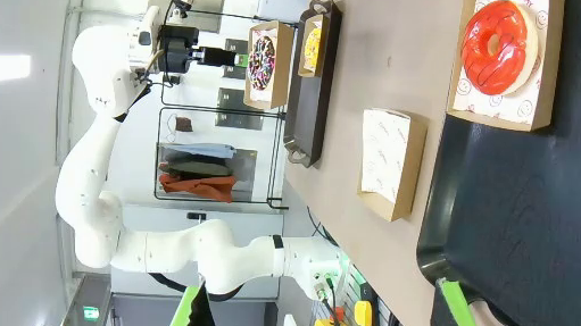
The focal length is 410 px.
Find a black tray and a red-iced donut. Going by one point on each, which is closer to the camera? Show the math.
Black tray: pixel (305, 92), depth ≈ 106.3 cm
Red-iced donut: pixel (499, 66), depth ≈ 33.7 cm
Depths: 33.7 < 106.3
Closer: red-iced donut
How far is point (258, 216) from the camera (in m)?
4.493
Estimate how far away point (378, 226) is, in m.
0.637
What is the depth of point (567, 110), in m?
0.300
